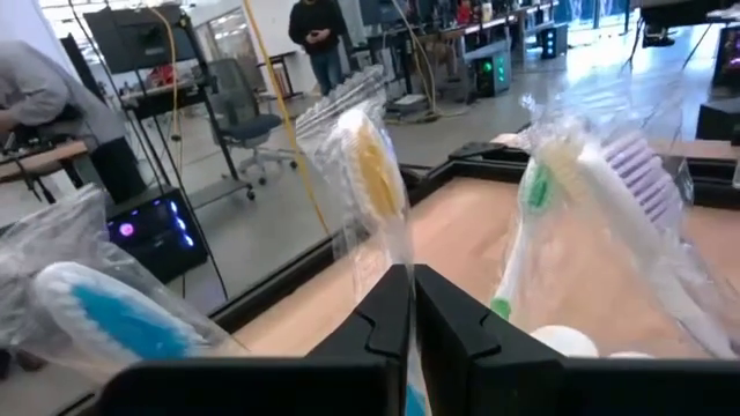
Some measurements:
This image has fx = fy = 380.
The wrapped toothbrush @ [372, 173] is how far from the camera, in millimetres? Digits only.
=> 118
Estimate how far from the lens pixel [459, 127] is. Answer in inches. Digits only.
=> 137
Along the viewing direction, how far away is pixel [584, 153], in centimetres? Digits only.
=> 10
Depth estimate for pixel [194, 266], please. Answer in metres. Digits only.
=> 2.25
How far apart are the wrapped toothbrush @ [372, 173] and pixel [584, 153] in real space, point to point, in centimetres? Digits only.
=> 6
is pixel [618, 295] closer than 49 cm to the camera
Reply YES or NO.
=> YES
